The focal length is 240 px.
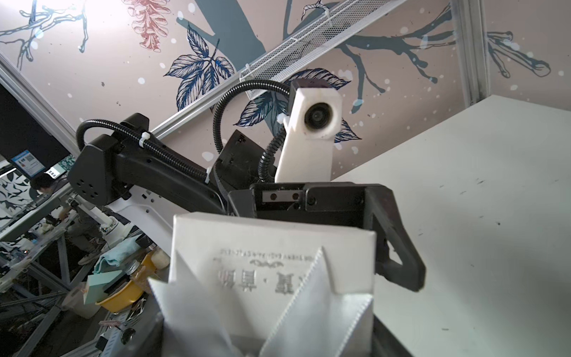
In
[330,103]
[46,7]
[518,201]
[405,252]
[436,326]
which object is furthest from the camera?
[46,7]

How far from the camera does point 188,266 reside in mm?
83

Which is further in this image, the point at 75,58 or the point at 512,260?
the point at 75,58

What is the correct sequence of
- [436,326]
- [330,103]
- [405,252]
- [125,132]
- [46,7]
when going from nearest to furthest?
[405,252] < [330,103] < [125,132] < [436,326] < [46,7]

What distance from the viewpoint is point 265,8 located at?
1.876 feet

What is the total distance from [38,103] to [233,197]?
72.1 cm

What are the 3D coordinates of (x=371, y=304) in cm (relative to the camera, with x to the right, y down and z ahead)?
(2.8, 3.9, 8.2)

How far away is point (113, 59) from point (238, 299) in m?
0.701

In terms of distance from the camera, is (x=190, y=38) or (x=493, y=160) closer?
(x=493, y=160)

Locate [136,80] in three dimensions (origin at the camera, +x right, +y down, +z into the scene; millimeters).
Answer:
(-385, -235, 583)

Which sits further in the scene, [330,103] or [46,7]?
[46,7]

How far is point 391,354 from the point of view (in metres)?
0.074

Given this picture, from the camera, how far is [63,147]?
631mm

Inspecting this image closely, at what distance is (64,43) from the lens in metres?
0.524

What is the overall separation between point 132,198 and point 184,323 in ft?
1.054

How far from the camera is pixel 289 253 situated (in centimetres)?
8.3

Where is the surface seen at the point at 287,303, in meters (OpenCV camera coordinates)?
(0.000, 0.040, 0.081)

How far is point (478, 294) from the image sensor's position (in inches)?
14.15

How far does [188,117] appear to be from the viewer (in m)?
0.612

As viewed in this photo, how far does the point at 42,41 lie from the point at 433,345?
0.941 metres

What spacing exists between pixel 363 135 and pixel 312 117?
61.0 centimetres

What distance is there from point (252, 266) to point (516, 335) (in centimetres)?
39.8

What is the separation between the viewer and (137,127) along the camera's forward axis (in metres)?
0.306
